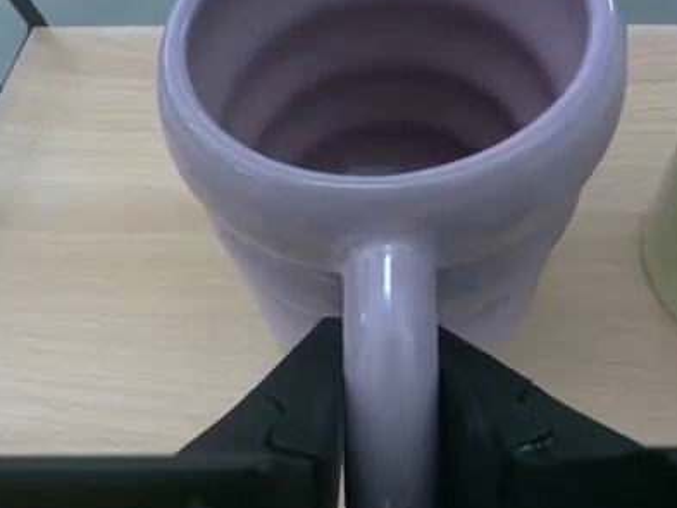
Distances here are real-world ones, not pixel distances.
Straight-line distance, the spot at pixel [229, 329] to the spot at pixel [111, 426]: 49 millimetres.
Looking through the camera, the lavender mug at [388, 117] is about 160 millimetres away.
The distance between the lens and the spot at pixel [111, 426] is 181 millimetres.
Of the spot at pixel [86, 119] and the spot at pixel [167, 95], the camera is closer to the spot at pixel [167, 95].
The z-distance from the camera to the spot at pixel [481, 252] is 100 millimetres.
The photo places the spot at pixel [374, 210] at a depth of 89 millimetres.
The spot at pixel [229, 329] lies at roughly 191 millimetres from the camera.
